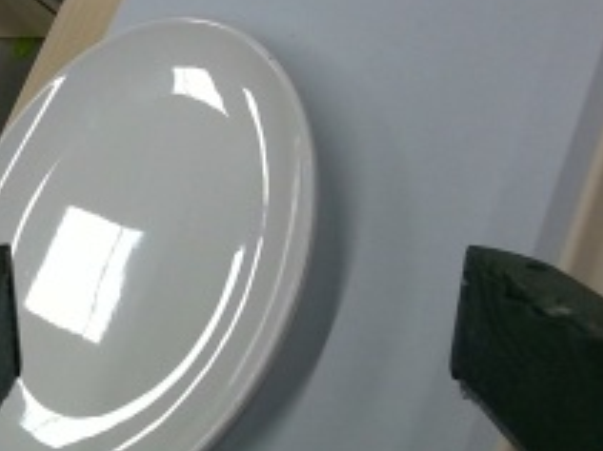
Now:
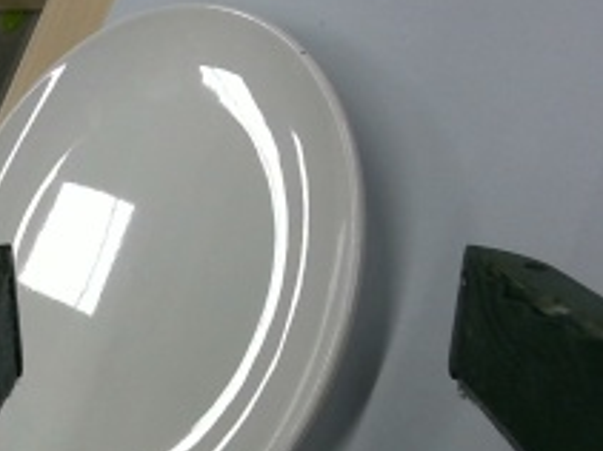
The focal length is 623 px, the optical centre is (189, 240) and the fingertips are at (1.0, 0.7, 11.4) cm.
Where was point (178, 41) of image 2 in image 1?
[167, 51]
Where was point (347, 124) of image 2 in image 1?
[307, 122]
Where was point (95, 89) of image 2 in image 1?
[91, 96]
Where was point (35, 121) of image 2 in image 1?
[37, 125]
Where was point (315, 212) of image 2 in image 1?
[273, 205]
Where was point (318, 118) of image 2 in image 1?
[282, 118]
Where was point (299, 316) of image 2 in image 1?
[252, 297]
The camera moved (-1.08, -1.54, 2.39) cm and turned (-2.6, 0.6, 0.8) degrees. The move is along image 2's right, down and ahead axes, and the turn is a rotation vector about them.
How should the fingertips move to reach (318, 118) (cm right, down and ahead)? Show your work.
In image 1: (282, 118)
Lens distortion: small
Corrected for the turn = (282, 118) rotated by (2.6, -0.6, -0.8) degrees = (274, 87)
Parallax in x = 274 - 318 = -44 px
Pixels from centre = 274 - 189 = 85 px
Depth = (focal length * move right - pixels from centre * move ahead) / parallax = (623 * (-1.08) - 85 * 2.39) / (-44) = (-672.84 - 203.15) / (-44) = -875.99 / (-44) = 19.9 cm
Right of the camera = (x - centre x) * depth / focal length = (318 - 189) * 19.9 / 623 = 4.1 cm
Down from the camera = (y - centre y) * depth / focal length = (118 - 240) * 19.9 / 623 = -3.9 cm
From the fingertips = (right, down, depth) - fingertips = (4.1, -3.9, 19.9) - (1.0, 0.7, 11.4) = (3.1, -4.6, 8.5) cm
Would closing now pinch that exact spot? no
